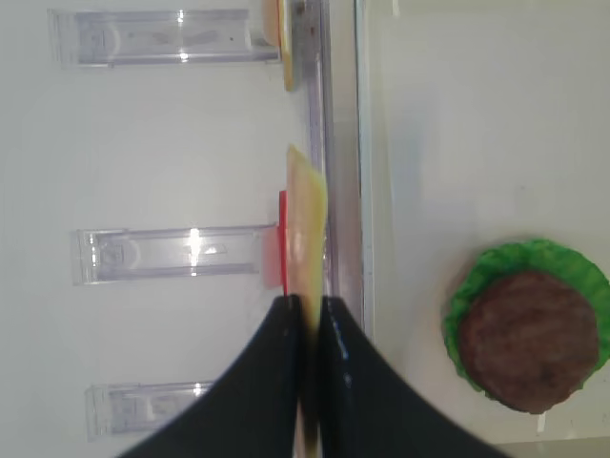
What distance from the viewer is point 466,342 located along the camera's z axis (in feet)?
1.015

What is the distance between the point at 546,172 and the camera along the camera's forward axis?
1.117 feet

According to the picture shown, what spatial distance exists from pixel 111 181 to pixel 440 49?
25.0cm

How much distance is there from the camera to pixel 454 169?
339 millimetres

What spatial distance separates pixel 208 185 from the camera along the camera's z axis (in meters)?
0.332

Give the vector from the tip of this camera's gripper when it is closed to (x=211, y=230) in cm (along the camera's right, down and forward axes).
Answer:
(-6.9, -1.2, 21.3)

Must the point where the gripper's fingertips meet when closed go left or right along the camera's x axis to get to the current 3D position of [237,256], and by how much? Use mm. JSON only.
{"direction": "left", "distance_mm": 50}

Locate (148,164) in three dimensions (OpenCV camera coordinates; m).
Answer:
(-0.111, -0.031, 0.329)

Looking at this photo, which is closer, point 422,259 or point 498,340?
point 498,340

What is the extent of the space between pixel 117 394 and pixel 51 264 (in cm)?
10.4

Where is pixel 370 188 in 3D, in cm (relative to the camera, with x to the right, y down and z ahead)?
(4.6, -1.4, 33.3)

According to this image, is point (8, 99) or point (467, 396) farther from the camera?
point (467, 396)

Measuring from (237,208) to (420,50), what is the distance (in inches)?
6.76

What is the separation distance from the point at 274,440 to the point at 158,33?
1.039ft

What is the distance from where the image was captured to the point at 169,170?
0.330m

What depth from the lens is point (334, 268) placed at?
0.335 meters

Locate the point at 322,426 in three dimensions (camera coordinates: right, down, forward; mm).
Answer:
(4, 48, 103)

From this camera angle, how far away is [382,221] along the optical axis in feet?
1.114

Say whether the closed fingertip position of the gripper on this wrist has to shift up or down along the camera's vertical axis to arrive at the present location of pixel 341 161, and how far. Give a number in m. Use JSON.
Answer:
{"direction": "up", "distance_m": 0.061}

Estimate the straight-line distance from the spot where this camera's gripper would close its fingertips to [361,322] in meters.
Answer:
0.232

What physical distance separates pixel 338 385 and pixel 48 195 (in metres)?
0.313

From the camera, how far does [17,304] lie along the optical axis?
1.090 feet

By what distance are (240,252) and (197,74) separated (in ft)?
0.420

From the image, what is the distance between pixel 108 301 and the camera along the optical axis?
1.099ft
